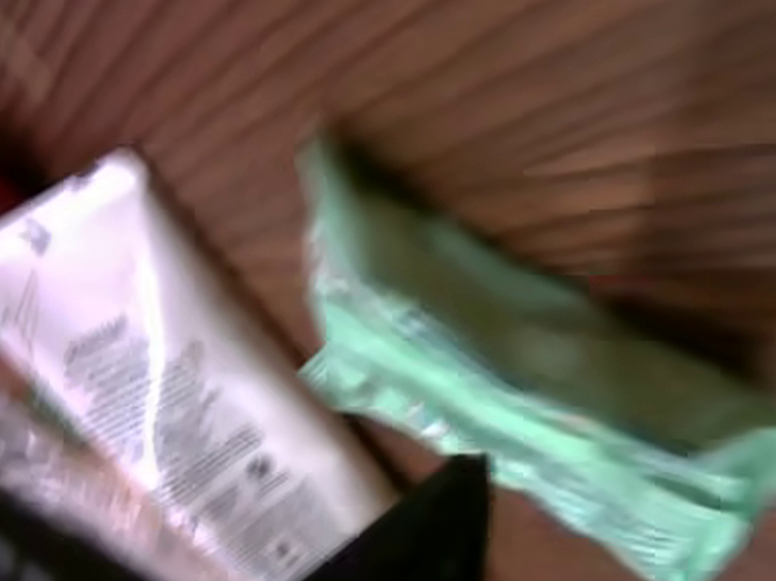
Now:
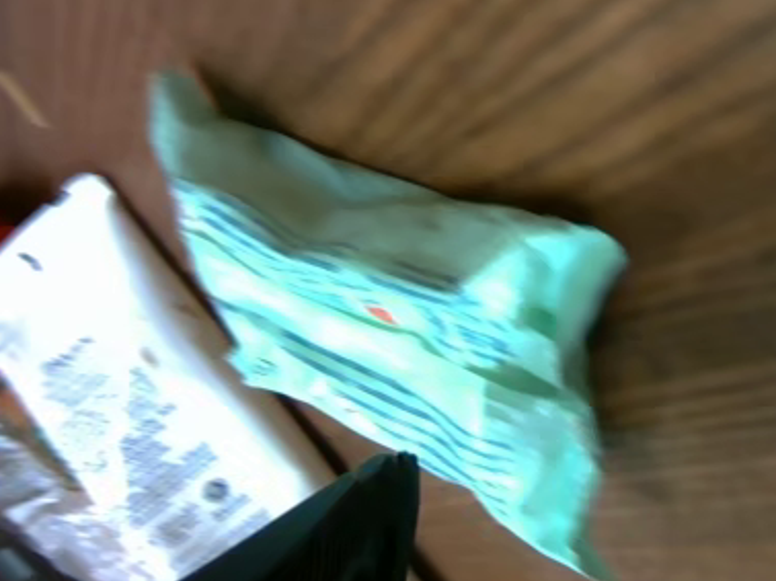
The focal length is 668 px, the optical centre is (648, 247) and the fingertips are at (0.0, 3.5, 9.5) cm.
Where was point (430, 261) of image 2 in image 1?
[650, 416]
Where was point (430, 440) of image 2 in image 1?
[587, 514]
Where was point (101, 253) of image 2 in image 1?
[135, 243]
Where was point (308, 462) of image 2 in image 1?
[359, 460]
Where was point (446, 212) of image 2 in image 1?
[644, 353]
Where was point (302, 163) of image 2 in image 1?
[466, 258]
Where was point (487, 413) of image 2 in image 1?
[658, 510]
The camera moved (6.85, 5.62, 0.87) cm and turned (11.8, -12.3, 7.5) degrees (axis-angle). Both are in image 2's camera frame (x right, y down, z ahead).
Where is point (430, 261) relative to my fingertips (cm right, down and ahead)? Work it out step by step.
Same point in image 1: (650, 416)
Lens distortion: small
Without the rotation = (650, 416) rotated by (-11.8, 12.3, -7.5) degrees = (836, 568)
Disparity in x = 836 − 430 = 406 px
Pixels from centre = 836 − 648 = 188 px
Depth = (focal length × move right − pixels from centre × move ahead) ÷ disparity = (668 × 6.85 − 188 × 0.87) ÷ 406 = (4575.8 − 163.56) ÷ 406 = 4412.24 ÷ 406 = 10.9 cm
Right of the camera = (x − centre x) × depth ÷ focal length = (430 − 648) × 10.9 ÷ 668 = -3.6 cm
Down from the camera = (y − centre y) × depth ÷ focal length = (261 − 247) × 10.9 ÷ 668 = 0.2 cm
Offset = (right, down, depth) − fingertips = (-3.6, 0.2, 10.9) − (0.0, 3.5, 9.5) = (-3.6, -3.3, 1.4) cm
Would the fingertips close on that exact spot? no
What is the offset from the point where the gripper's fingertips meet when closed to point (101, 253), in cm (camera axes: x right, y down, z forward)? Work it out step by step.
Same point in image 1: (135, 243)
Lens distortion: small
Without the rotation = (135, 243) rotated by (-11.8, 12.3, -7.5) degrees = (335, 427)
Disparity in x = 335 − 101 = 234 px
Pixels from centre = 335 − 648 = -313 px
Depth = (focal length × move right − pixels from centre × move ahead) ÷ disparity = (668 × 6.85 − (-313) × 0.87) ÷ 234 = (4575.8 − (-272.31)) ÷ 234 = 4848.11 ÷ 234 = 20.7 cm
Right of the camera ≈ -17.2 cm
Down from the camera ≈ 0.2 cm
Offset = (right, down, depth) − fingertips = (-17.2, 0.2, 20.7) − (0.0, 3.5, 9.5) = (-17.2, -3.3, 11.2) cm
Would the fingertips close on that exact spot? no
